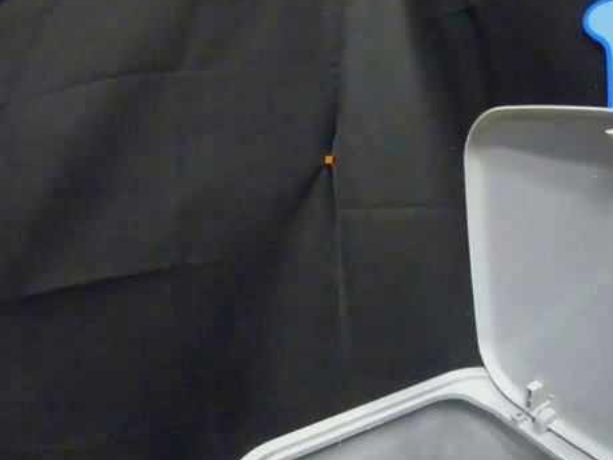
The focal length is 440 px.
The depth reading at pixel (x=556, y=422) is 202 millimetres.
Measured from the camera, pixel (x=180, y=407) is 968 millimetres away.
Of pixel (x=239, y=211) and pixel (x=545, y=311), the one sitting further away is pixel (x=239, y=211).
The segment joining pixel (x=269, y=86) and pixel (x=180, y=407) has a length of 836 millimetres.
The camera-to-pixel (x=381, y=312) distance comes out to 888 millimetres.
